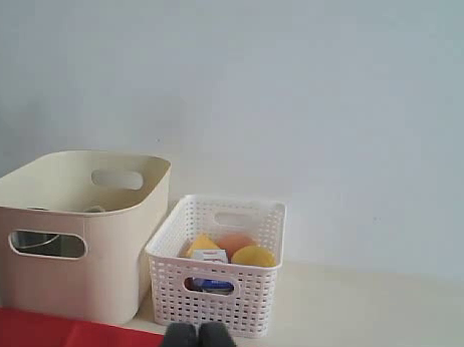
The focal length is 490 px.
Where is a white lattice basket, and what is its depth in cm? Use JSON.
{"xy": [243, 310], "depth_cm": 52.6}
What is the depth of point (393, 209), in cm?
65.5
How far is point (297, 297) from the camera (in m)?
0.62
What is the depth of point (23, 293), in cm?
52.5
